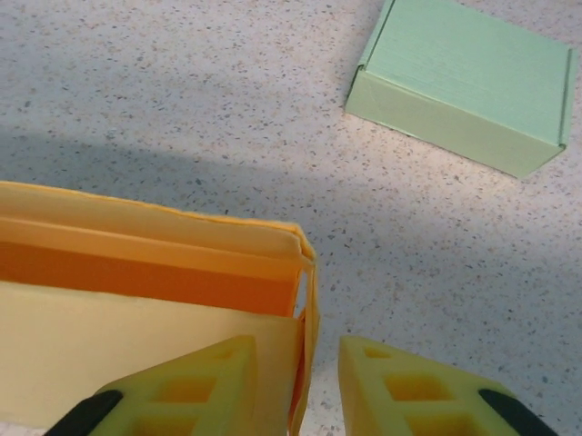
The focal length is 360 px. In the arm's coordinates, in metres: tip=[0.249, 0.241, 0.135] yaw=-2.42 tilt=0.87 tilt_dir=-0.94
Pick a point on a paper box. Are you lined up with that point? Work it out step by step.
Paper box: at (144, 267)
Where the gripper would land, going straight down: (293, 355)
Gap right in the picture ≈ -0.063 m
Gap up in the picture ≈ 0.040 m
Picture right, in the arm's axes = (cos(yaw), sin(yaw)) = (cos(-2.42), sin(-2.42)) = (-0.751, -0.661)
Picture up, in the arm's axes = (-sin(yaw), cos(yaw)) = (0.661, -0.751)
Move = gap right × picture right + gap up × picture up = -0.063 × (-0.751, -0.661) + 0.040 × (0.661, -0.751) = (0.074, 0.012) m
New position = tip + move = (0.249, 0.241) + (0.074, 0.012) = (0.323, 0.253) m
Length of the move = √(0.074² + 0.012²) = 0.075 m
Lined up (within 0.02 m)? 0.075 ≥ 0.02, so no
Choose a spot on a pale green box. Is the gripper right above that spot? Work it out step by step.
Pale green box: at (451, 76)
Where the gripper would land, going straight down: (293, 355)
Gap right in the picture ≈ 0.118 m
Gap up in the picture ≈ 0.186 m
Picture right, in the arm's axes = (cos(yaw), sin(yaw)) = (cos(-2.42), sin(-2.42)) = (-0.751, -0.661)
Picture up, in the arm's axes = (-sin(yaw), cos(yaw)) = (0.661, -0.751)
Move = gap right × picture right + gap up × picture up = 0.118 × (-0.751, -0.661) + 0.186 × (0.661, -0.751) = (0.034, -0.218) m
New position = tip + move = (0.249, 0.241) + (0.034, -0.218) = (0.283, 0.023) m
Length of the move = √(0.034² + (-0.218)²) = 0.221 m
Lined up (within 0.02 m)? 0.221 ≥ 0.02, so no
